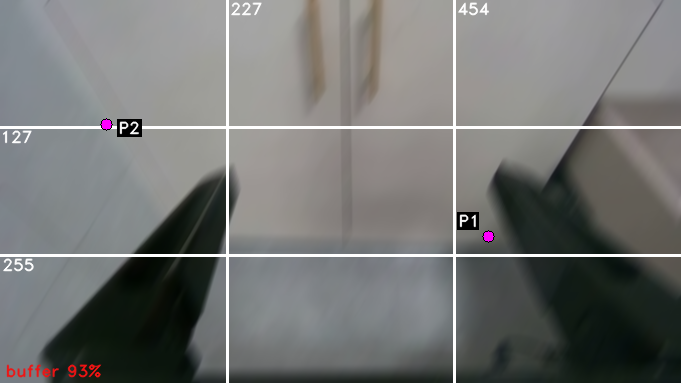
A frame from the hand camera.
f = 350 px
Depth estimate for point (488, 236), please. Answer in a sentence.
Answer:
It's 32.5 in away.
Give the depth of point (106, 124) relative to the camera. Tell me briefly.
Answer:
23.1 in or so.
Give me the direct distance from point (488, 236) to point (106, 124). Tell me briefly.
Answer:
Approximately 32.2 in.
